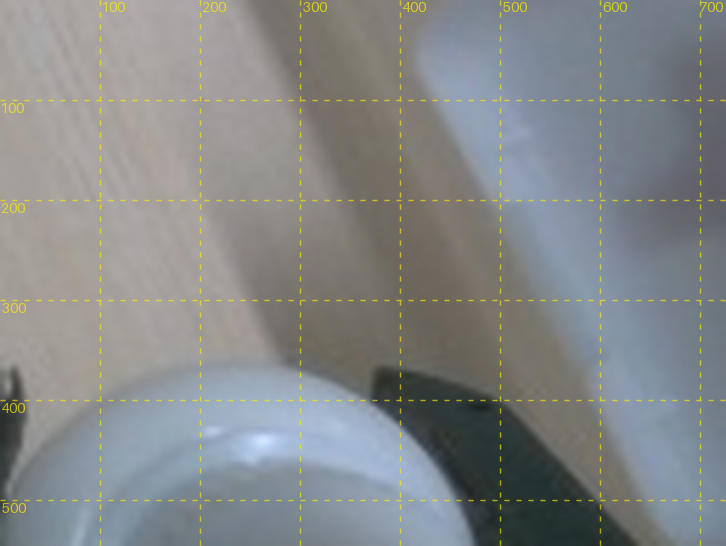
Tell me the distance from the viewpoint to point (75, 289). Approx. 18.6 cm.
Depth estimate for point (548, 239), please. Approx. 14.8 cm.
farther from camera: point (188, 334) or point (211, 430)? Point (188, 334).
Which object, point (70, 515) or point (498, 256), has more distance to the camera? Point (498, 256).
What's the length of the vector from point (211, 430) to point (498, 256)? Approx. 12.7 cm.
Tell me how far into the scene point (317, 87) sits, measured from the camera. Approx. 20.4 cm.
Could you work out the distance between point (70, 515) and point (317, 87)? Approx. 13.3 cm.
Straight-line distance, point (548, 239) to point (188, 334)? Approx. 6.4 cm.
